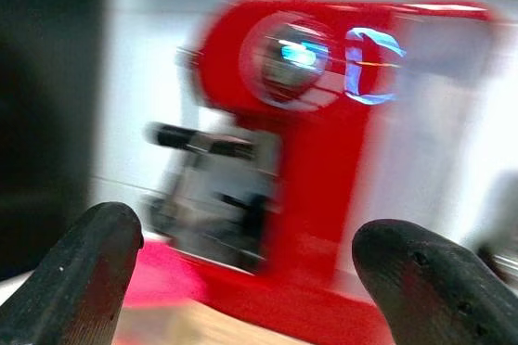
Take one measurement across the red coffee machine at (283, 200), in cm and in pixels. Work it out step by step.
True size ≈ 27.8 cm
Edge pixels: (246, 320), (346, 2)
Size in the image = sqrt((346 - 246)^2 + (320 - 2)^2) = 333 px
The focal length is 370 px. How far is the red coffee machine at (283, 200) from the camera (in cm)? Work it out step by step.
Distance = focal length * true size / size in the image = 370 * 27.8 / 333 = 30.9 cm
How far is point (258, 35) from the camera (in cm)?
30.3
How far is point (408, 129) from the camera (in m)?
0.290
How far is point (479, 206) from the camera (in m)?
0.467
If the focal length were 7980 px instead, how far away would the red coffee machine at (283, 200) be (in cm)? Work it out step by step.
Distance = focal length * true size / size in the image = 7980 * 27.8 / 333 = 666.2 cm
